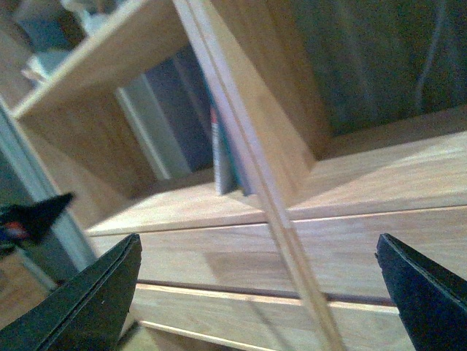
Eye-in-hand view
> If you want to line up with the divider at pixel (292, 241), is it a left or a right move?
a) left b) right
b) right
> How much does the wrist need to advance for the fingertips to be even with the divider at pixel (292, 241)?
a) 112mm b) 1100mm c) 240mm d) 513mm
c) 240mm
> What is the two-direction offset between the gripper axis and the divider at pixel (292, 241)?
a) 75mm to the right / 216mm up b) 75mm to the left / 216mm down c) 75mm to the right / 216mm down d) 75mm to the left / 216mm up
c) 75mm to the right / 216mm down
